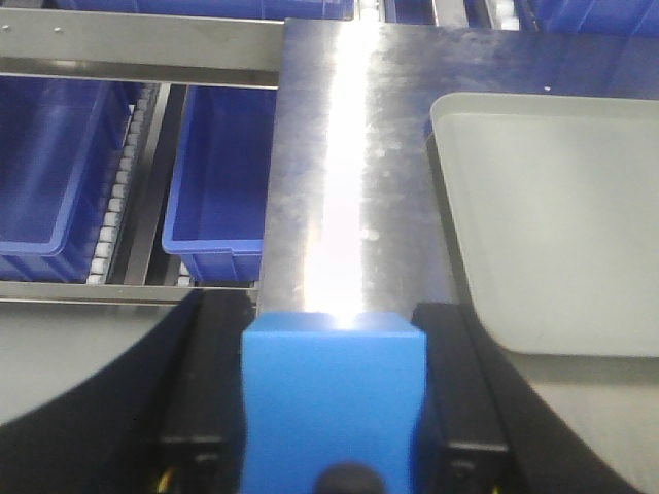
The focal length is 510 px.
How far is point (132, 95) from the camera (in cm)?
124.7
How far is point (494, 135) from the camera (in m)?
0.43
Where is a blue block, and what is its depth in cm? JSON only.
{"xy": [335, 388], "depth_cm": 9.3}
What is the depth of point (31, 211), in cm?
101.1
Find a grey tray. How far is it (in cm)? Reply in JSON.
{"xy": [552, 175], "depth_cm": 39.7}
